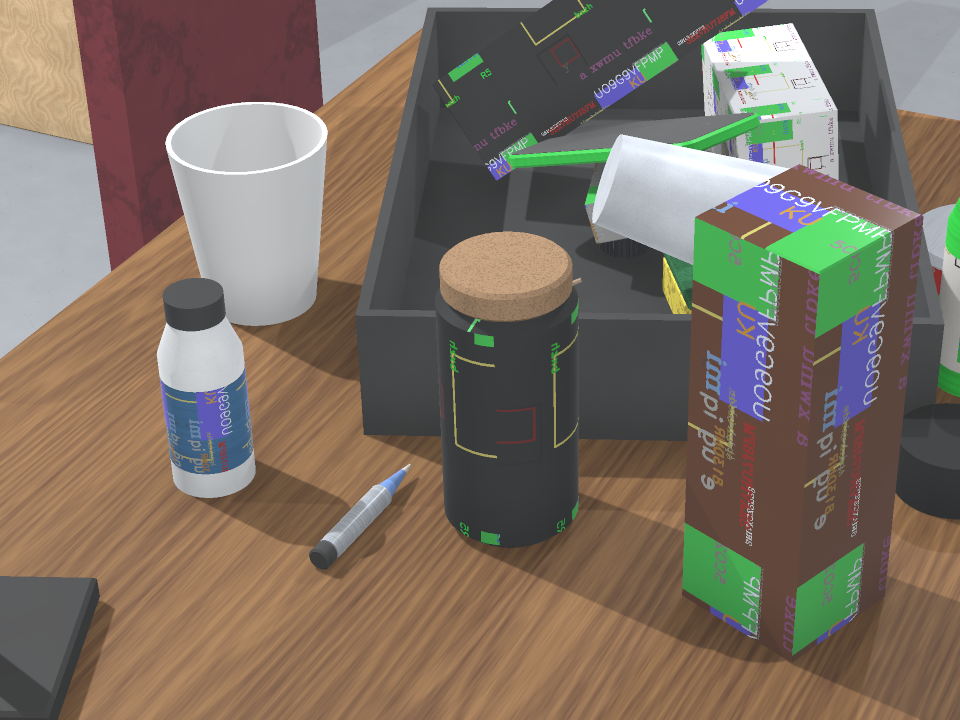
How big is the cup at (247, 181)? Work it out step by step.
Real size ~ 13.1 cm
Endpoints: (247, 102), (247, 324)
Size in the image = 324 - 102 = 222 px
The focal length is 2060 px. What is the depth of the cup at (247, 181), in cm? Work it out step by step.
Depth = focal length * real size / size in the image = 2060 * 13.1 / 222 = 121.6 cm
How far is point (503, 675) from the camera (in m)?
0.940
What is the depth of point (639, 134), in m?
1.204
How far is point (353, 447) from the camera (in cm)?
109.5
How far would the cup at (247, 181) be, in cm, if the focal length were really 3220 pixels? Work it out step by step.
Depth = focal length * real size / size in the image = 3220 * 13.1 / 222 = 190.0 cm
